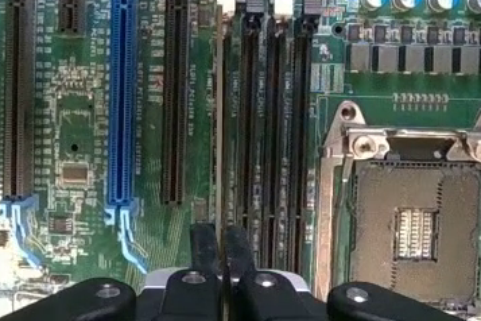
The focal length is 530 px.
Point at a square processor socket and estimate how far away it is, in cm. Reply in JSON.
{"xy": [414, 248], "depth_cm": 20.6}
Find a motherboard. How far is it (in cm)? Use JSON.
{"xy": [121, 57], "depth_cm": 20.1}
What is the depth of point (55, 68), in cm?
20.9
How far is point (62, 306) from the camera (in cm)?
9.7
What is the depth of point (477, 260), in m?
0.20
